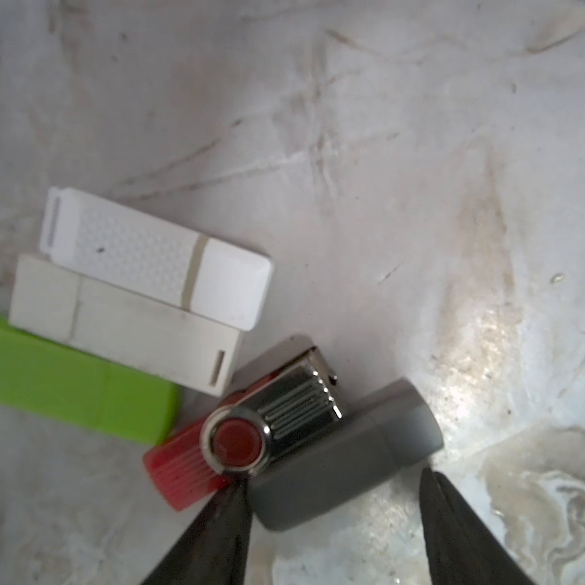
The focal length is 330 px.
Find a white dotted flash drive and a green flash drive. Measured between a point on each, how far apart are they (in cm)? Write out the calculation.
White dotted flash drive: at (116, 244), depth: about 7.3 cm
Green flash drive: at (9, 366), depth: about 7.5 cm
Difference in the image plane: about 3.7 cm
Depth difference = 7.5 - 7.3 = 0.2 cm
Distance = sqrt(difference in the image plane^2 + depth difference^2) = sqrt(3.7^2 + 0.2^2) = 3.7 cm
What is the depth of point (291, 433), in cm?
8.1
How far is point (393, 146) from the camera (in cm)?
7.9
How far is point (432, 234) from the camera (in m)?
0.083
